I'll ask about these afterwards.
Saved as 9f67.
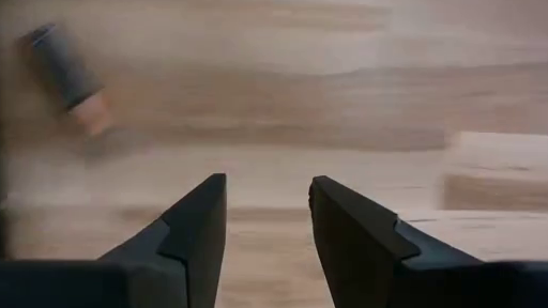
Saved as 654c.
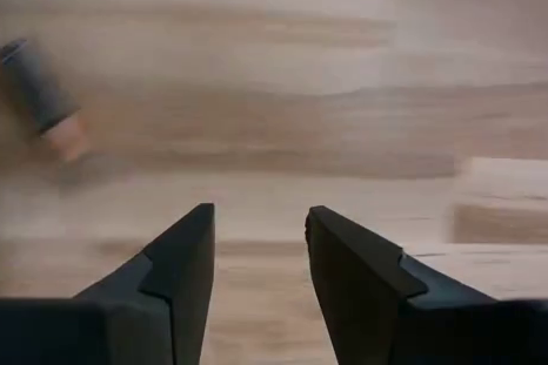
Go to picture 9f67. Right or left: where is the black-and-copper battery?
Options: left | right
left
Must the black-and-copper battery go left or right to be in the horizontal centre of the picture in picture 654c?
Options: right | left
right
